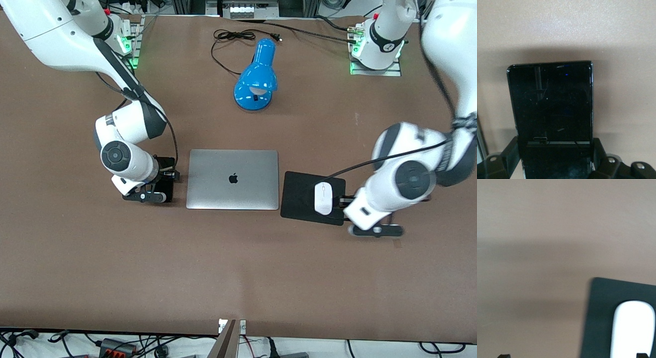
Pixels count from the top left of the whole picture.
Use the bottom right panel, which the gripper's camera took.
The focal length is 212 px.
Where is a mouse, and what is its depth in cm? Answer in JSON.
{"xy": [632, 335], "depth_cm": 31.0}
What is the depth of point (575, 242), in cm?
30.3
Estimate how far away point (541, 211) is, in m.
0.29
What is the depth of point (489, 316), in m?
0.33
